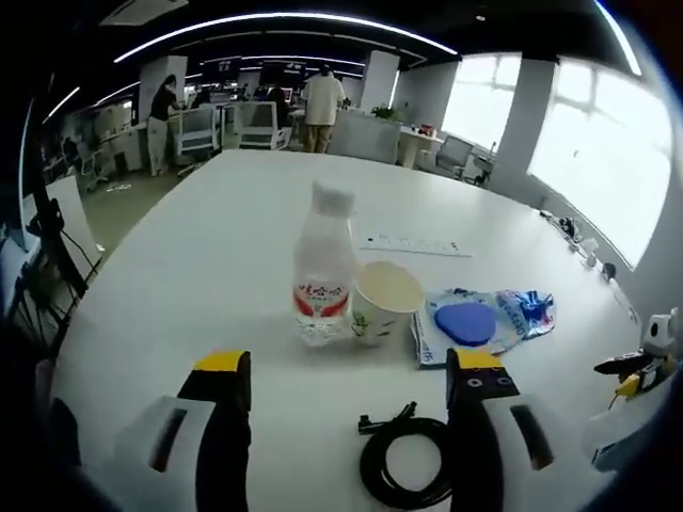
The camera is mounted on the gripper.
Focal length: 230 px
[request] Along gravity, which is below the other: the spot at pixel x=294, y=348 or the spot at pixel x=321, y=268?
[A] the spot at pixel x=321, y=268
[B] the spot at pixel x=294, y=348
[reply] B
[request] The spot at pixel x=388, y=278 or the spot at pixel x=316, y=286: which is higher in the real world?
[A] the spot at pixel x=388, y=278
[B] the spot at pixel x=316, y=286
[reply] B
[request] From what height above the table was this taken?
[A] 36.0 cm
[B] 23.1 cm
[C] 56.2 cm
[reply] B
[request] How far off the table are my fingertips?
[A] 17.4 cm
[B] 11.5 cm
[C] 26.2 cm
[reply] B
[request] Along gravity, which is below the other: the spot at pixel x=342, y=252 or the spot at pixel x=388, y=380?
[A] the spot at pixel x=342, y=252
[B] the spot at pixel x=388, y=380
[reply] B
